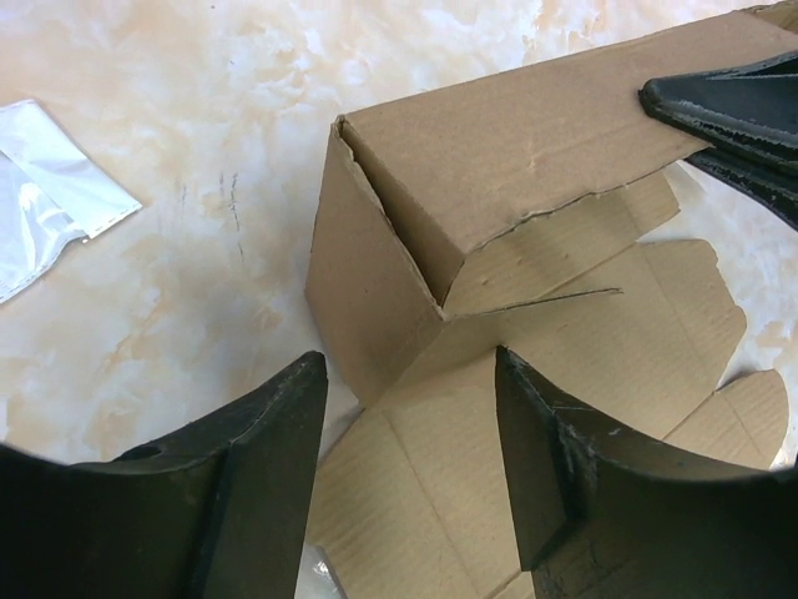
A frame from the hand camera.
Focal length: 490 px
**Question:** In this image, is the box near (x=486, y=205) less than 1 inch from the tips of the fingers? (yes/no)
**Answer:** No.

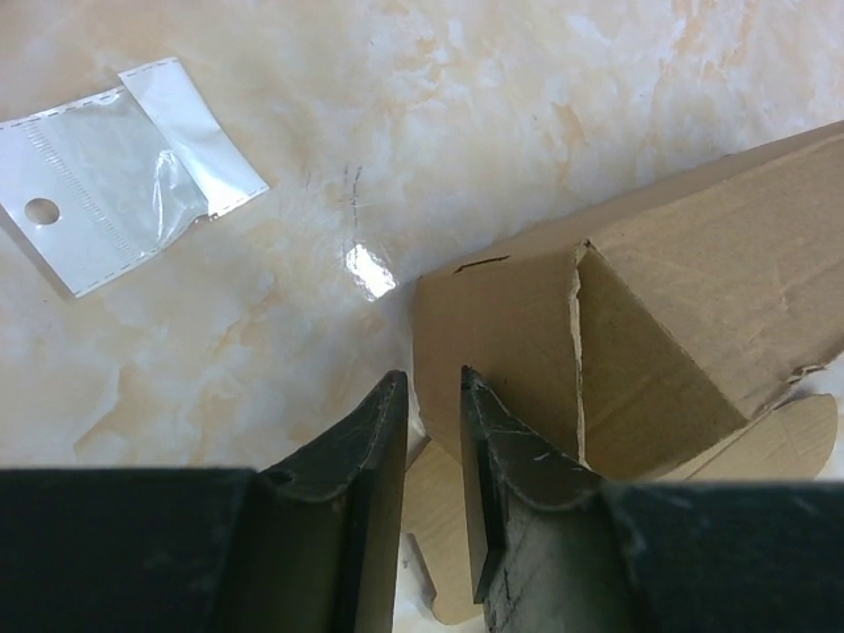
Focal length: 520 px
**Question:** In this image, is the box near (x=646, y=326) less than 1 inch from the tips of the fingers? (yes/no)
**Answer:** No.

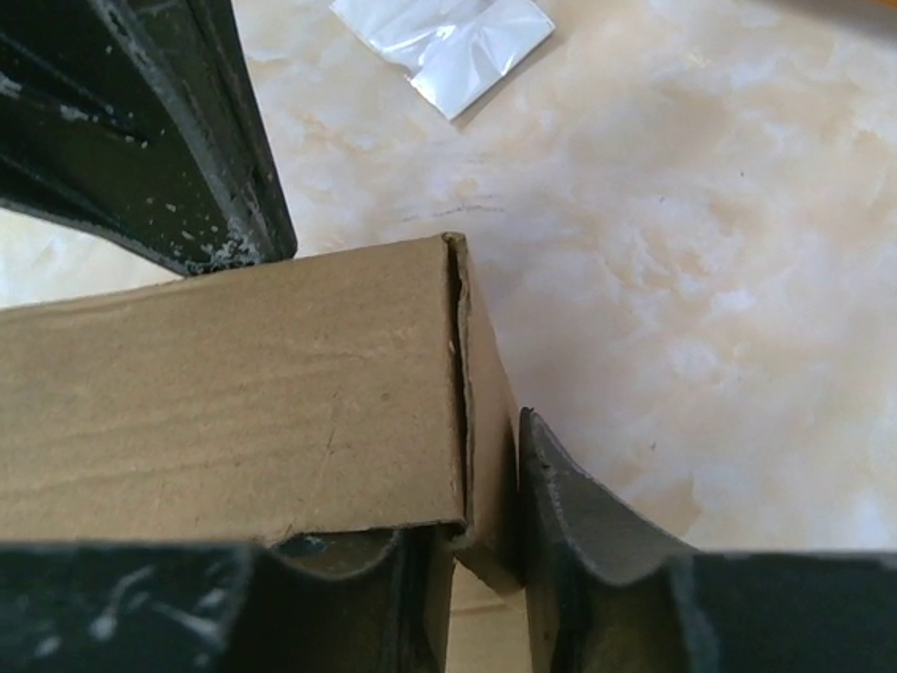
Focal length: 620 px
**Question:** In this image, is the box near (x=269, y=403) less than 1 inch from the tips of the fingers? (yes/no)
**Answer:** No.

